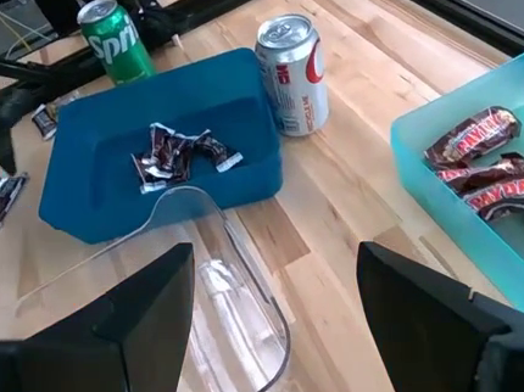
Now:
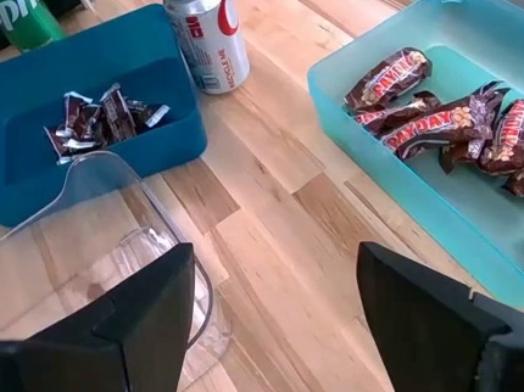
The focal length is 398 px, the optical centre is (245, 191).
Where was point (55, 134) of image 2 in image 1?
[141, 161]
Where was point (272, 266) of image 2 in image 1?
[339, 314]
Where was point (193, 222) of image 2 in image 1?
[263, 260]
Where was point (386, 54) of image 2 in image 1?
[473, 111]
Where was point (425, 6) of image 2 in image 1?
[518, 66]
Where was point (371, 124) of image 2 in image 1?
[453, 182]
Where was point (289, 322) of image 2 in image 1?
[354, 375]
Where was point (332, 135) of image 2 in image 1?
[410, 188]
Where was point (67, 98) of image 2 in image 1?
[153, 128]
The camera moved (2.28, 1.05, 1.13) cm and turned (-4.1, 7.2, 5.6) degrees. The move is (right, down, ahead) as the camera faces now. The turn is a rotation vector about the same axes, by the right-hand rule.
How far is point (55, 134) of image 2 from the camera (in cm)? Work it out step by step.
Match in image 1: (141, 161)
Lens distortion: small
Without the rotation = (141, 161) rotated by (4.1, -7.2, -5.6) degrees = (80, 144)
Disparity in x = 80 − 55 = 25 px
Pixels from centre = 80 − 245 = -165 px
Depth = (focal length × move right − pixels from centre × move ahead) ÷ disparity = (398 × 2.28 − (-165) × 1.13) ÷ 25 = (907.44 − (-186.45)) ÷ 25 = 1093.89 ÷ 25 = 43.8 cm
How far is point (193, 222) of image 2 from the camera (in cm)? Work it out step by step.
Match in image 1: (263, 260)
Lens distortion: small
Without the rotation = (263, 260) rotated by (4.1, -7.2, -5.6) degrees = (218, 231)
Disparity in x = 218 − 193 = 25 px
Pixels from centre = 218 − 245 = -27 px
Depth = (focal length × move right − pixels from centre × move ahead) ÷ disparity = (398 × 2.28 − (-27) × 1.13) ÷ 25 = (907.44 − (-30.51)) ÷ 25 = 937.95 ÷ 25 = 37.5 cm
